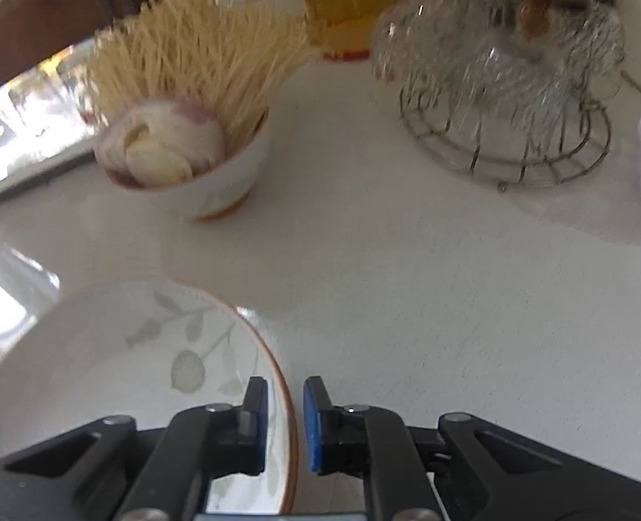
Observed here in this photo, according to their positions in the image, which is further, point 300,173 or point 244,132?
point 300,173

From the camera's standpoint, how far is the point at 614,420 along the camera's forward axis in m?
0.193

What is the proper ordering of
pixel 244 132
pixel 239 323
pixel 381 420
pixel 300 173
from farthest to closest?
pixel 300 173 → pixel 244 132 → pixel 239 323 → pixel 381 420

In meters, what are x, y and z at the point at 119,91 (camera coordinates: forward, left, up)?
(0.277, 0.134, 0.116)

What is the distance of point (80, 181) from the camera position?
38.4 cm

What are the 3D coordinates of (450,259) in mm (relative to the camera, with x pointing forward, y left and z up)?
(266, -77, 1)

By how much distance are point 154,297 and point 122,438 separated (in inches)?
6.27

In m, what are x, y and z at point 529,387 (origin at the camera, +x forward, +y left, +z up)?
(0.214, -0.108, -0.063)

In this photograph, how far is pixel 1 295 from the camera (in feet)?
1.047

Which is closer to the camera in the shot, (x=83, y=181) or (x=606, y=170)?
(x=606, y=170)

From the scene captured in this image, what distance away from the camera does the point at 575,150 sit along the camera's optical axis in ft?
0.958

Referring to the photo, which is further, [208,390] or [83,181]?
[83,181]

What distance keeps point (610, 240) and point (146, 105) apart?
29.5 centimetres

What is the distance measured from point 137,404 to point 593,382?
0.246 metres

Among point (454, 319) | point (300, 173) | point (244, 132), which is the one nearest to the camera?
point (454, 319)

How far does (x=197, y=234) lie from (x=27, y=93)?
0.264m

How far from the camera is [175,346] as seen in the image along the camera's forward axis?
0.228 m

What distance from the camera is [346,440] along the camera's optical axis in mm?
94

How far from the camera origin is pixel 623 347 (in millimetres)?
213

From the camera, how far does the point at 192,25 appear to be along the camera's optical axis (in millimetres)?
277

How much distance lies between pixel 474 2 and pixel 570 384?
211 mm

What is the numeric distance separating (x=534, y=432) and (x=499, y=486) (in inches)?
6.58

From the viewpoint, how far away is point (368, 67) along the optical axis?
0.401 meters
